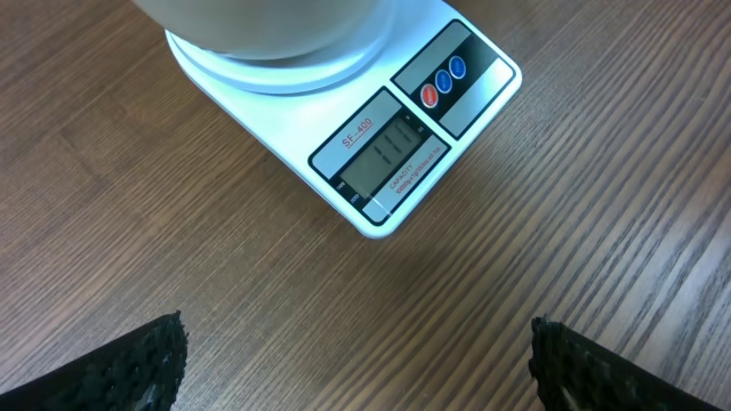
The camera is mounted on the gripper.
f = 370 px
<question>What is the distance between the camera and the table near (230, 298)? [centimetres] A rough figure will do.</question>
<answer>approx. 20 cm</answer>
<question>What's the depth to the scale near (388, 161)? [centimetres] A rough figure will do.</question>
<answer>approx. 21 cm</answer>
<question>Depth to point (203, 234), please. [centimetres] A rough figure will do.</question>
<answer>approx. 21 cm</answer>
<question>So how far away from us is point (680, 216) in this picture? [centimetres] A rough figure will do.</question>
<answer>approx. 24 cm</answer>
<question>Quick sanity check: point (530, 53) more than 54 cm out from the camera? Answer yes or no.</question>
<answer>no</answer>
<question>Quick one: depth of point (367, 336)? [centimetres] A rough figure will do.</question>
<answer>approx. 20 cm</answer>
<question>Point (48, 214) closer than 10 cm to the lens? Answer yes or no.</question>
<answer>no</answer>
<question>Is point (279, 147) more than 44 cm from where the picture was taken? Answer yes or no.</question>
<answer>no</answer>
